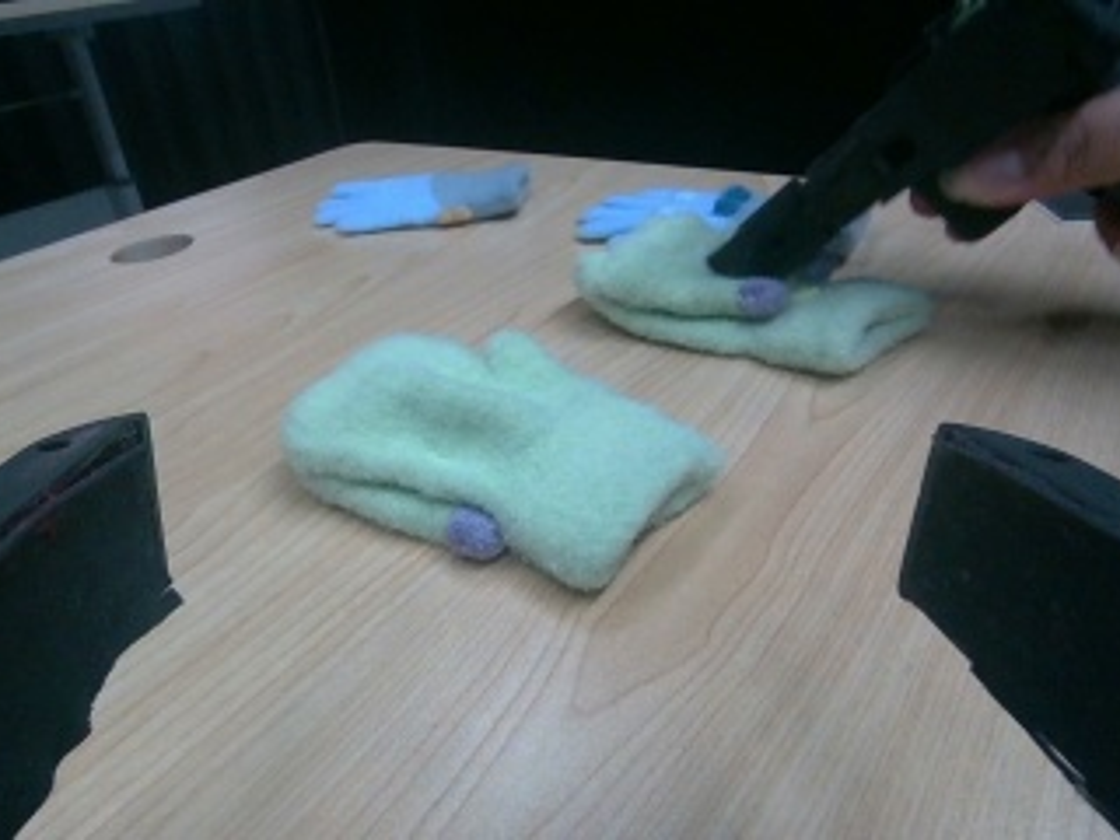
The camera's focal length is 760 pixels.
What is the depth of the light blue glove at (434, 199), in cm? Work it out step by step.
Real span ~ 13.3 cm
Edges: (315, 210), (528, 191)
Apparent span = sqrt((528 - 315)**2 + (210 - 191)**2) = 214 px
Depth = focal length * real span / apparent span = 760 * 13.3 / 214 = 47.2 cm
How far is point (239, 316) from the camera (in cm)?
35.3
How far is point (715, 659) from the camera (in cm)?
16.0
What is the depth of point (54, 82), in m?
1.51
